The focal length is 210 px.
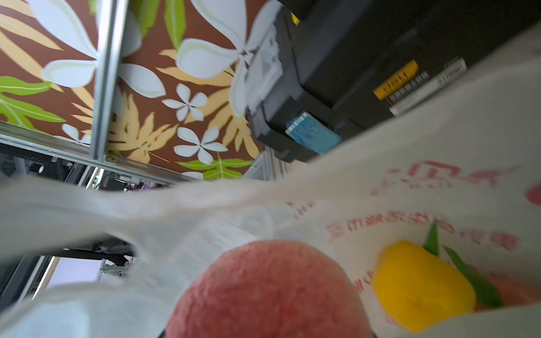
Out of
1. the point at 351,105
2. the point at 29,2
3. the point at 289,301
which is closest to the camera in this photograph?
the point at 289,301

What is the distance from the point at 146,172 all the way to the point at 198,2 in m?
0.448

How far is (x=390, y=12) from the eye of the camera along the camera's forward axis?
0.659ft

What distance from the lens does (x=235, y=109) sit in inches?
20.85

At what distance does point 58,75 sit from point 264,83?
438mm

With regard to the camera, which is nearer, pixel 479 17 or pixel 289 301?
pixel 289 301

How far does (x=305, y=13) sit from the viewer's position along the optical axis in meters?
0.254

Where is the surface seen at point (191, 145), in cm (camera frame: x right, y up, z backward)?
(-22.8, 6.4, -59.3)

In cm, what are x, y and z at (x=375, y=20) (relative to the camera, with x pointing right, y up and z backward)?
(10.1, 13.4, -20.6)

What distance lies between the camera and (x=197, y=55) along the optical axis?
1.386 ft

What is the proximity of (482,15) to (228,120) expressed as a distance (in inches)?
18.44

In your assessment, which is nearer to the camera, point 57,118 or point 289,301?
point 289,301

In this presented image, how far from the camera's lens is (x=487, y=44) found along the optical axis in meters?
0.236

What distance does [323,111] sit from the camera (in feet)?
0.915

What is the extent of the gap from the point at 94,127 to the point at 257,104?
42.0 centimetres

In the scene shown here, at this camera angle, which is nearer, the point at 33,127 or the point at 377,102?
the point at 377,102

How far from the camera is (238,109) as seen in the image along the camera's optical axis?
531 millimetres

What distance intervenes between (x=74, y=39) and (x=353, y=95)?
1.616 ft

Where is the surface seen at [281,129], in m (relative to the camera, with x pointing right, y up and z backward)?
(0.015, 0.054, -0.309)

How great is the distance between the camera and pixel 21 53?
0.373 m

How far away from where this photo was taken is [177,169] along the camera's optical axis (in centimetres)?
65.3

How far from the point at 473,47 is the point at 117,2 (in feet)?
1.604

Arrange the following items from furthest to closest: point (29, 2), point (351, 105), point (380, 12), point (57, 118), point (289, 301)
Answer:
point (57, 118)
point (29, 2)
point (351, 105)
point (380, 12)
point (289, 301)
